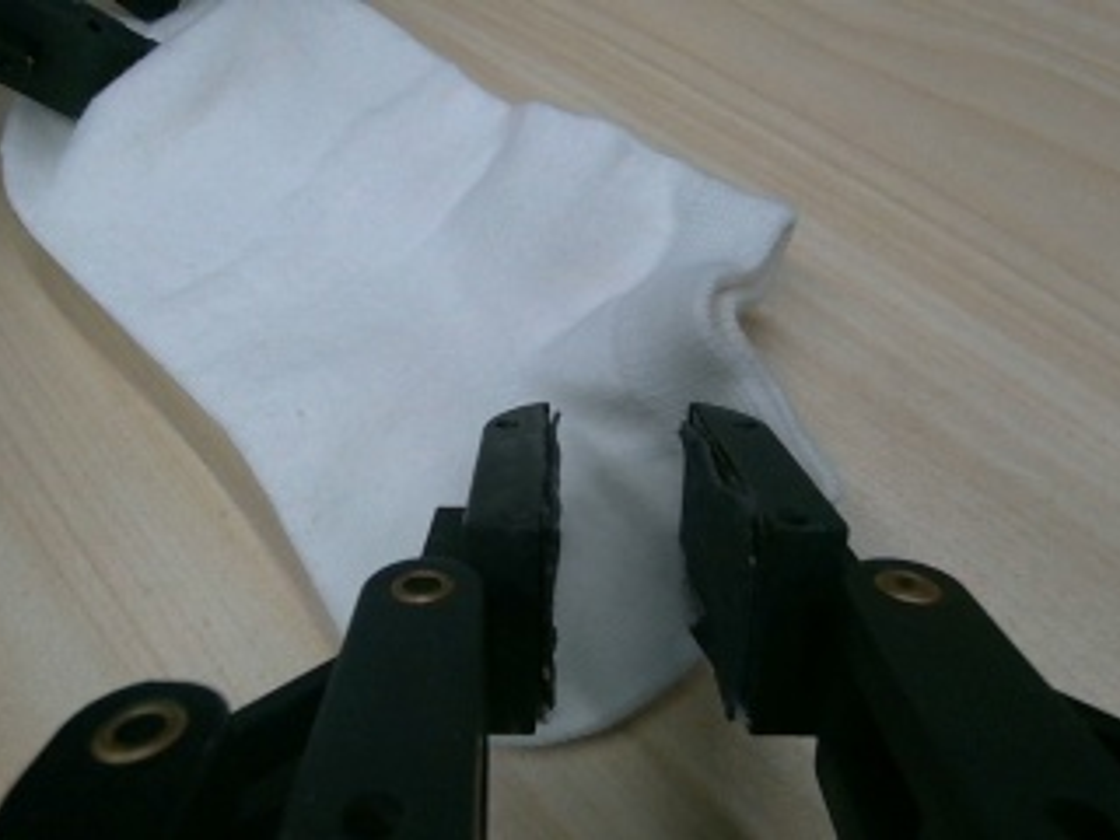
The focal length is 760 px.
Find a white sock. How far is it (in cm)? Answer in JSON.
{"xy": [397, 253], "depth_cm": 13.1}
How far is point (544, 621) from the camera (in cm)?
7.2
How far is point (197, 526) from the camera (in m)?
0.125
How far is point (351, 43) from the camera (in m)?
0.161
